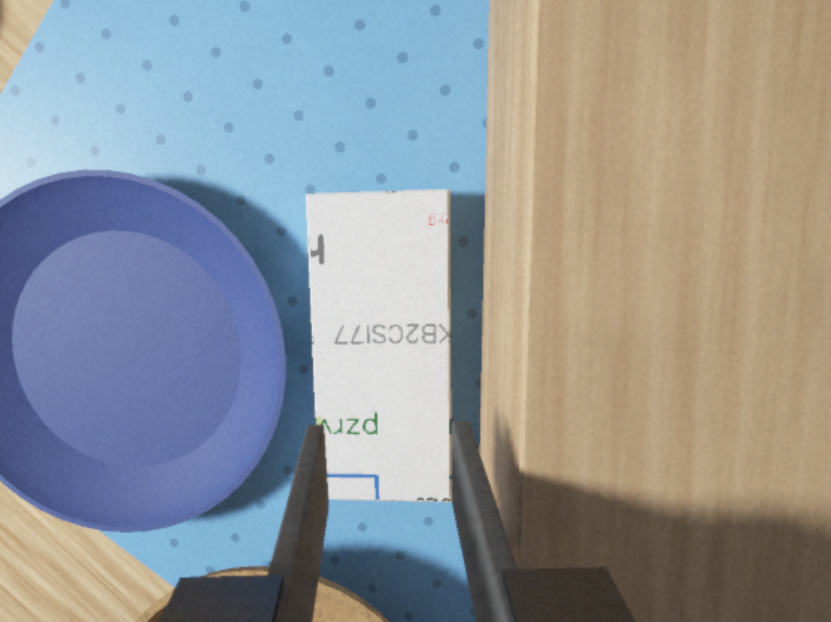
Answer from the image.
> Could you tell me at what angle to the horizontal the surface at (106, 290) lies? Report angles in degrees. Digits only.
0
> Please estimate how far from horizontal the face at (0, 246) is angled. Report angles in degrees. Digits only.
35
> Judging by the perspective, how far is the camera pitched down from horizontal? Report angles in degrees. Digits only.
82
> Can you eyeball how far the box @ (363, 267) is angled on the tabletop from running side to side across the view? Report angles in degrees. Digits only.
89
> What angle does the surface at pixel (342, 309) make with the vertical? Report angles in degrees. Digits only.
90
